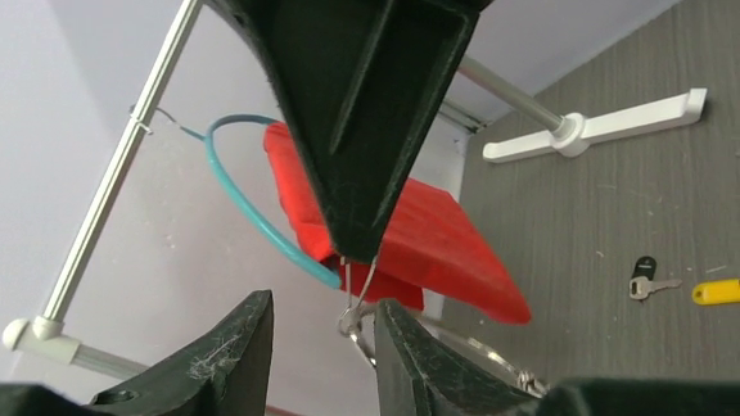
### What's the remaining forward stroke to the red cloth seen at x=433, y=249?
22.5 cm

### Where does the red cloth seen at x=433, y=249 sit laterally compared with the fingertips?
right: 10.2 cm

